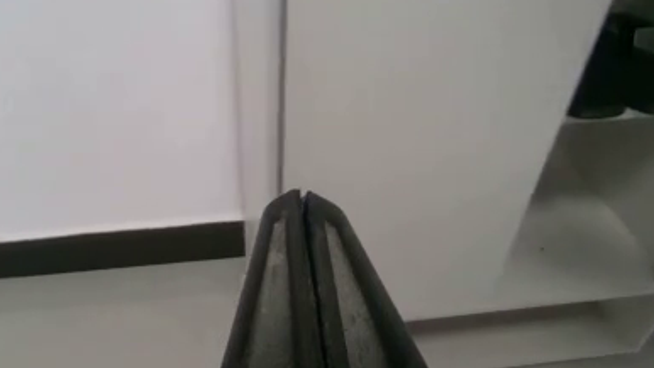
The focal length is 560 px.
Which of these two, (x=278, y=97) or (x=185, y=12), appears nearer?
(x=278, y=97)

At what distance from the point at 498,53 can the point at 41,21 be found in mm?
425

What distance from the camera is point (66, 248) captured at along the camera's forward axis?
67.3 cm

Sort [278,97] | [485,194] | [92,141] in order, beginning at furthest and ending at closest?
[92,141], [485,194], [278,97]

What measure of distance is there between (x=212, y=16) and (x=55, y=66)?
0.567 feet

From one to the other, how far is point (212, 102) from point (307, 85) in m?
0.28

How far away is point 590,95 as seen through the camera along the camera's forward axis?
542 mm

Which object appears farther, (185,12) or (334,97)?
(185,12)

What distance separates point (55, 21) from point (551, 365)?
68.6cm

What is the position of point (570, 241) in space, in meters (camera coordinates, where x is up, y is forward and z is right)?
(-0.068, 0.673, 0.277)

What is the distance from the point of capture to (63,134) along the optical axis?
1.966 ft

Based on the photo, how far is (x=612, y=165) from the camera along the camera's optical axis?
0.71 meters

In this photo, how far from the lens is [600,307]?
2.437ft

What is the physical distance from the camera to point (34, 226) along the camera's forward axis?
653 millimetres

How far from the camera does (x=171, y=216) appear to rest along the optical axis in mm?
696

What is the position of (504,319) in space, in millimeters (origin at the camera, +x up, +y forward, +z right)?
(-170, 709, 218)

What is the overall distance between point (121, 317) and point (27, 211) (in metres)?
0.17

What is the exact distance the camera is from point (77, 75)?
568mm

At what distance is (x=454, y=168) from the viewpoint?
1.481 feet

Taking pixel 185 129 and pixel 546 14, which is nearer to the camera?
pixel 546 14

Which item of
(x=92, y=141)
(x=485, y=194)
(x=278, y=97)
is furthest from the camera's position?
(x=92, y=141)

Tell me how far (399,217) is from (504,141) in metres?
0.10

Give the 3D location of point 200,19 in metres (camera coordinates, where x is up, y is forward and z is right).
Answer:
(0.168, 0.570, -0.131)
